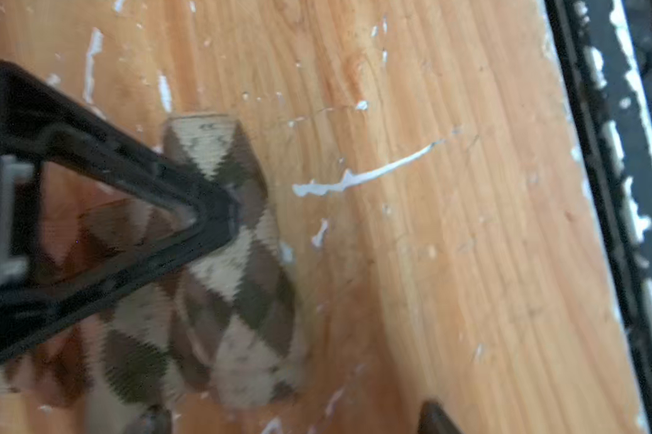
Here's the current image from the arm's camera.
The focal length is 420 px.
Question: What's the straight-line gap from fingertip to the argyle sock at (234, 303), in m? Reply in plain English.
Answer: Around 0.054 m, I'd say.

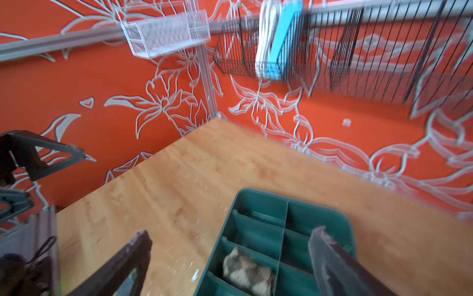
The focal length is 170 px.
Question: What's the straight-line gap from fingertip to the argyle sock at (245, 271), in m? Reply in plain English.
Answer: Around 0.266 m, I'd say.

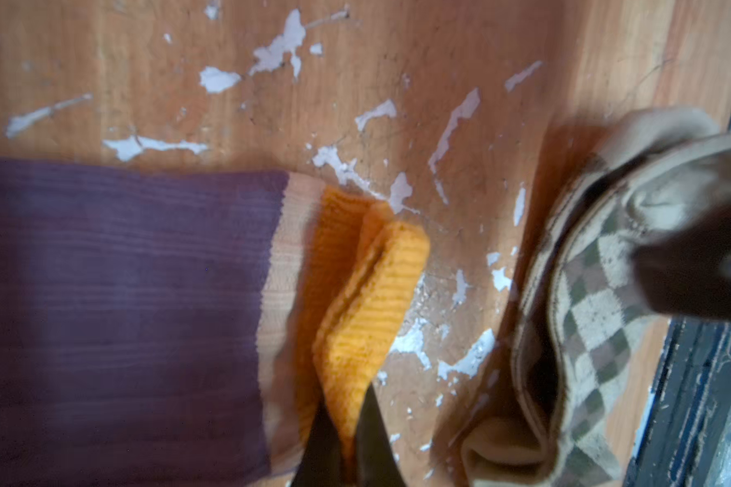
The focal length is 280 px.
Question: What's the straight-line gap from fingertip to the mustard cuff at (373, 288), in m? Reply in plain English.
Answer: Around 0.046 m, I'd say.

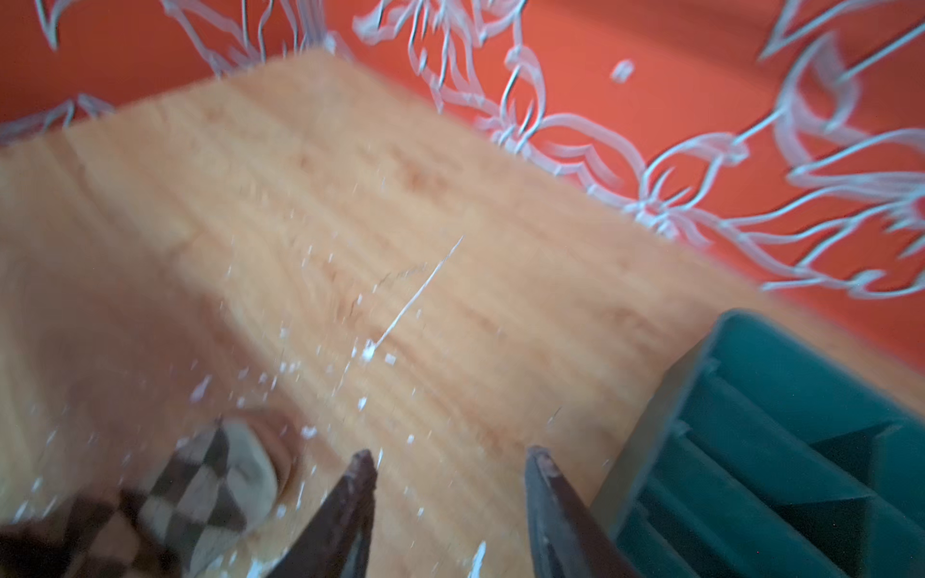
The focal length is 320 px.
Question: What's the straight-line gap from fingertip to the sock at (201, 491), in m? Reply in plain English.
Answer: Around 0.230 m, I'd say.

